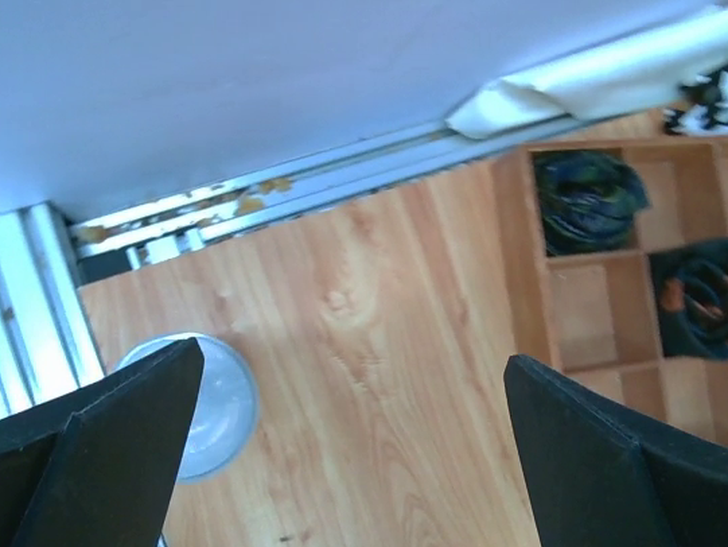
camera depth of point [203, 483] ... 352 millimetres
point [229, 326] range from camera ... 372 millimetres
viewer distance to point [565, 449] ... 106 millimetres
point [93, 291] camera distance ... 356 millimetres
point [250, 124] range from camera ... 353 millimetres
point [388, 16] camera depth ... 287 millimetres
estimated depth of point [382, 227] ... 408 millimetres
